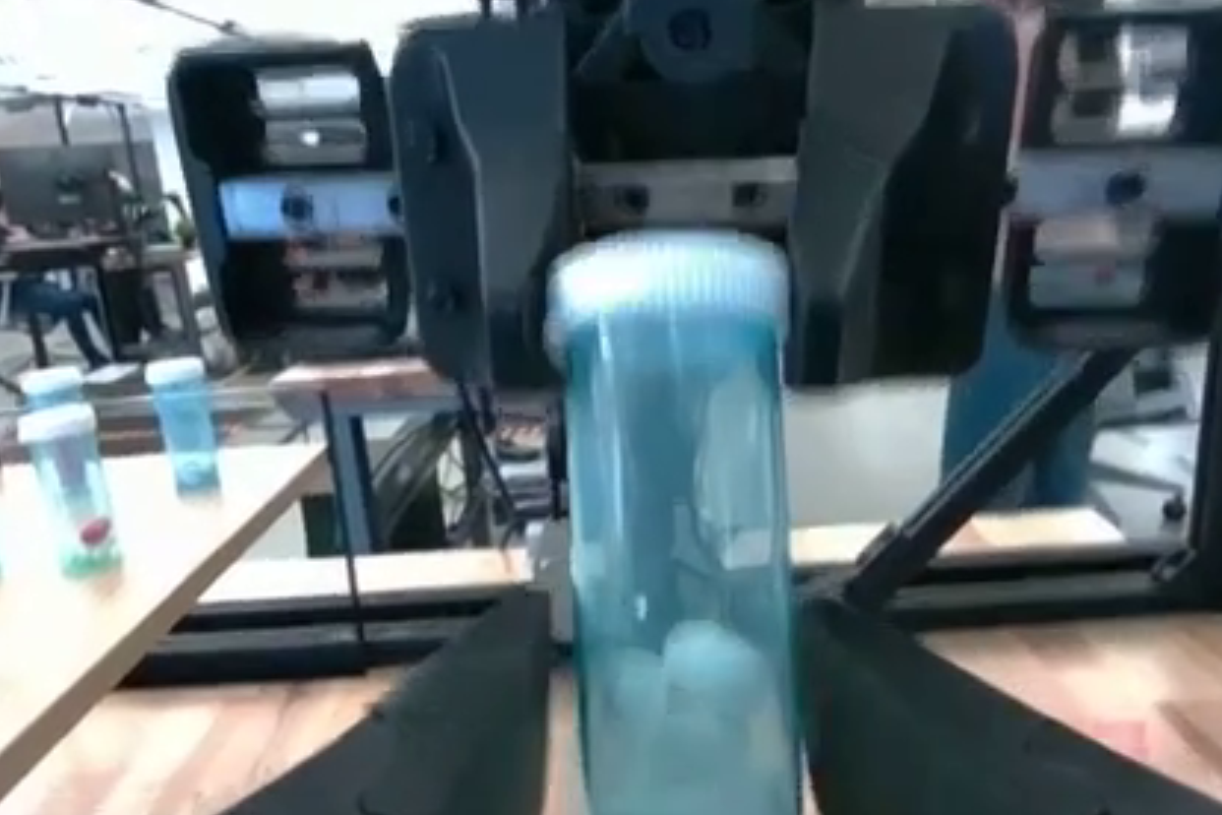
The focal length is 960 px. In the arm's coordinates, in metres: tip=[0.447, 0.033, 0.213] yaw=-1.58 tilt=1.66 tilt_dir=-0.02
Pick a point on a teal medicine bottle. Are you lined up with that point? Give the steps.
Teal medicine bottle: at (671, 468)
Going straight down, the gripper lands at: (691, 641)
Gap right in the picture ≈ -0.001 m
Gap up in the picture ≈ -0.007 m (measured parallel to the ground, though from here the point appears above the landing spot)
Picture right, in the arm's axes = (cos(yaw), sin(yaw)) = (cos(-1.58), sin(-1.58)) = (-0.009, -1.000)
Picture up, in the arm's axes = (-sin(yaw), cos(yaw)) = (1.000, -0.009)
Move = gap right × picture right + gap up × picture up = -0.001 × (-0.009, -1.000) + (-0.007) × (1.000, -0.009) = (-0.007, 0.001) m
Target = tip + move = (0.447, 0.033) + (-0.007, 0.001) = (0.440, 0.034) m
Distance to move = √((-0.007)² + 0.001²) = 0.007 m
Lined up (within 0.02 m)? 0.007 < 0.02, so yes
